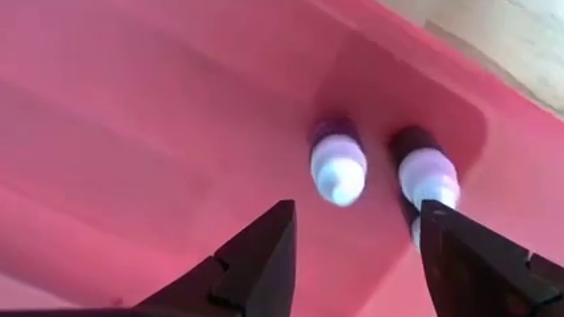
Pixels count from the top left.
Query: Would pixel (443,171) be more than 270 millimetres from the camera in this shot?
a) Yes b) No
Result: b
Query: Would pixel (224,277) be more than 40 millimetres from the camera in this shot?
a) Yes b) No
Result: a
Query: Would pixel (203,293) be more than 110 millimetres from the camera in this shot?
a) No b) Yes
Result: a
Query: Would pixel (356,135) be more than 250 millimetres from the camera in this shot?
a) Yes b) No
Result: b
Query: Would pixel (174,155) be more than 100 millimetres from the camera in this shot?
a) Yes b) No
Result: a
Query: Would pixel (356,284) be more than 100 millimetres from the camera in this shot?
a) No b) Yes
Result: b
